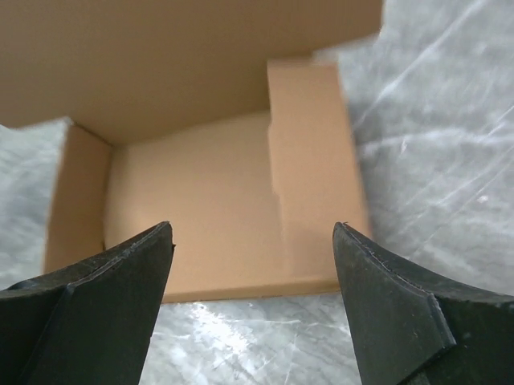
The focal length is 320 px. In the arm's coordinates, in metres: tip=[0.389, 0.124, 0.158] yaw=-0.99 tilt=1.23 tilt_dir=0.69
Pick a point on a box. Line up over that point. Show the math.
Box: at (211, 130)
Spot straight below the gripper: (287, 252)
Gap right in the image ≈ -0.097 m
Gap up in the image ≈ 0.149 m
Image right, in the arm's axes = (cos(yaw), sin(yaw)) = (cos(-0.99), sin(-0.99)) = (0.549, -0.836)
Image up, in the arm's axes = (-sin(yaw), cos(yaw)) = (0.836, 0.549)
Move = gap right * image right + gap up * image up = -0.097 * (0.549, -0.836) + 0.149 * (0.836, 0.549) = (0.071, 0.163) m
Goal = tip + move = (0.389, 0.124) + (0.071, 0.163) = (0.460, 0.287) m
Distance to move = sqrt(0.071^2 + 0.163^2) = 0.178 m
Lined up before moving (within 0.02 m)? 0.178 >= 0.02, so no
